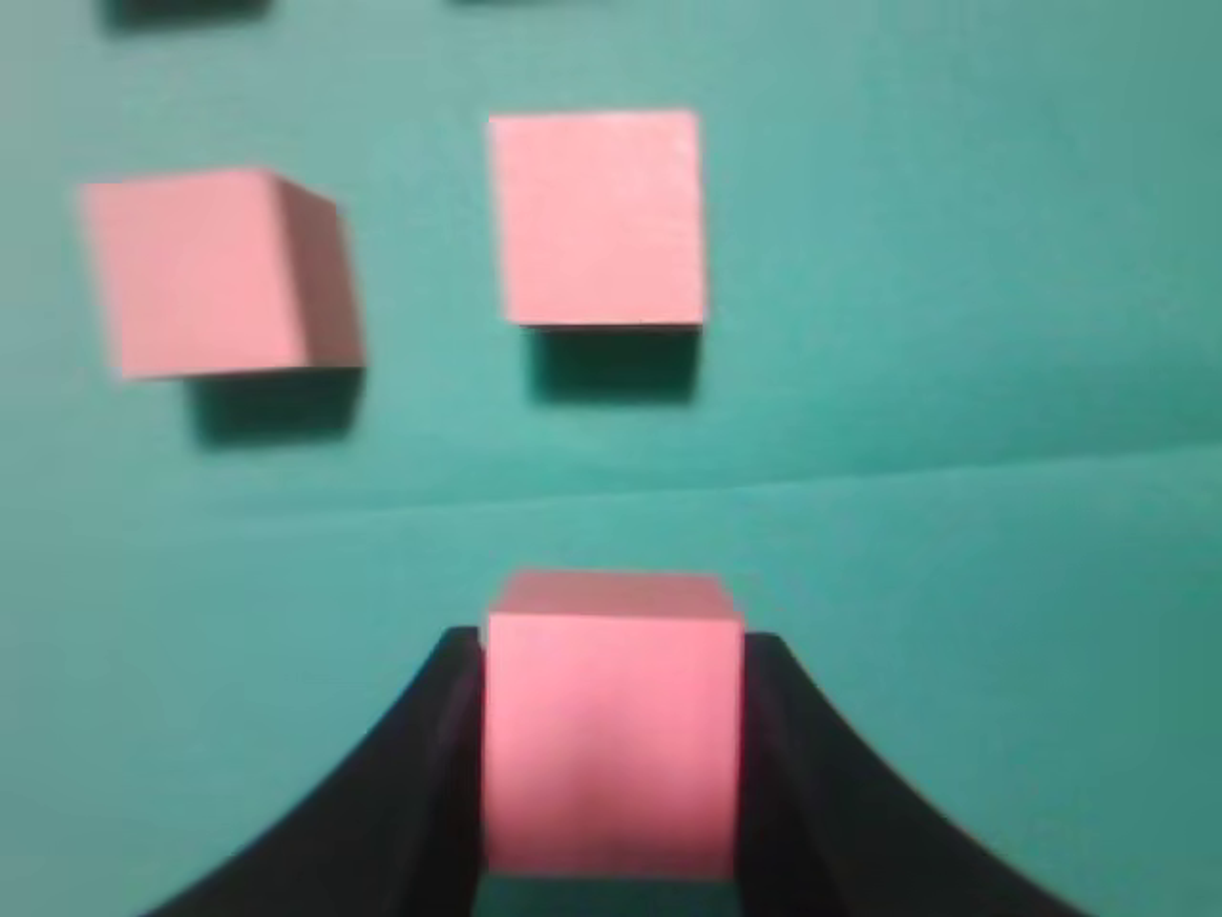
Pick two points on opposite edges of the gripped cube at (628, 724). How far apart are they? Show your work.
Physical size ≈ 2.9 cm
Opposite edges: (486, 721), (740, 728)
Size in the image = √((740 − 486)² + (728 − 721)²) = 254 px
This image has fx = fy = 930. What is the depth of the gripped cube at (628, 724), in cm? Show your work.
Distance = focal length × physical size / size in the image = 930 × 2.9 / 254 = 10.6 cm
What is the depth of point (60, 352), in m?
0.17
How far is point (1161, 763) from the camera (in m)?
0.17
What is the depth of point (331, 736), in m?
0.18
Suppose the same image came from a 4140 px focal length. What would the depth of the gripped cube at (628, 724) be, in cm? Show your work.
Distance = focal length × physical size / size in the image = 4140 × 2.9 / 254 = 47.3 cm
